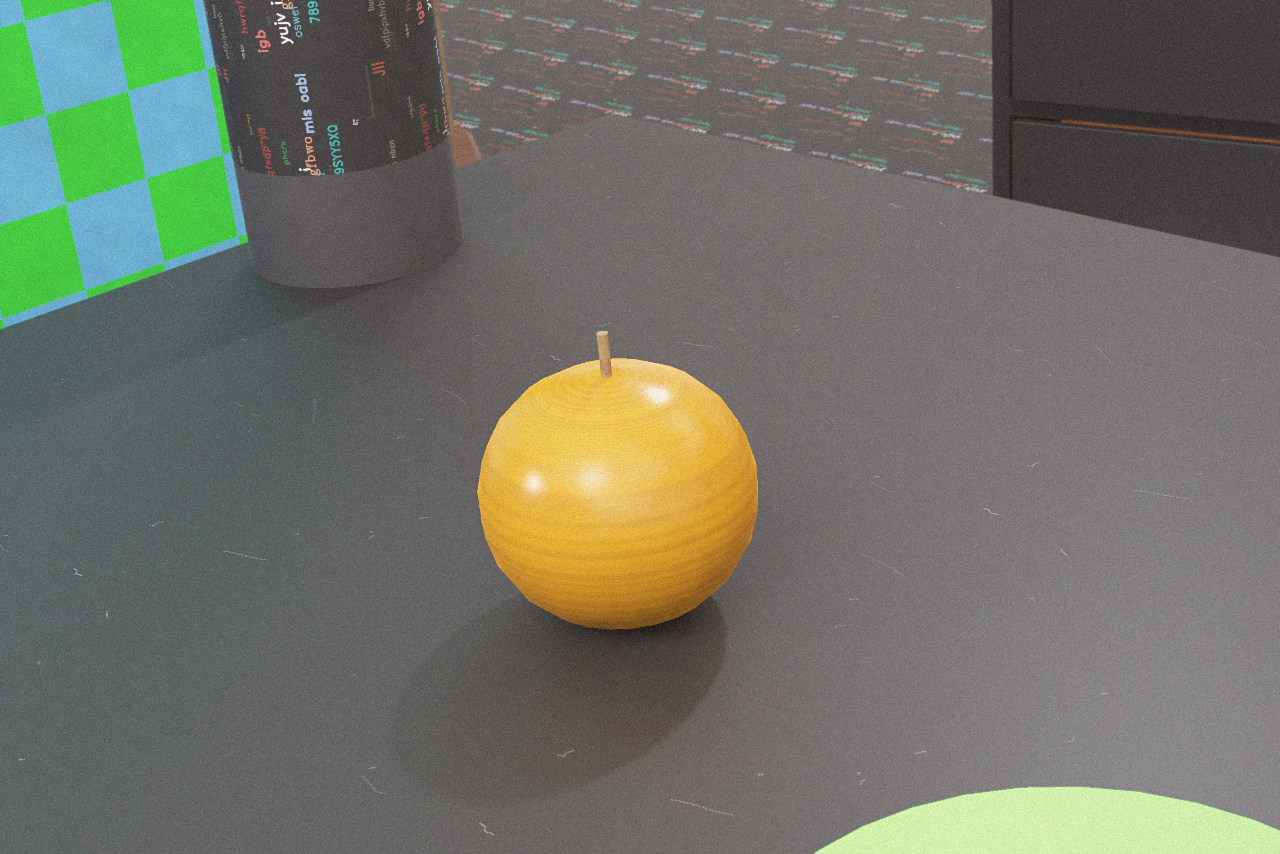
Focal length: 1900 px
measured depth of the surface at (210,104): 1020 mm
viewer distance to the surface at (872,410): 526 mm
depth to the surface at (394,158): 636 mm
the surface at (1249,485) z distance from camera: 469 mm
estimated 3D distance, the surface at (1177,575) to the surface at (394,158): 314 mm
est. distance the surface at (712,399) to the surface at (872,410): 115 mm
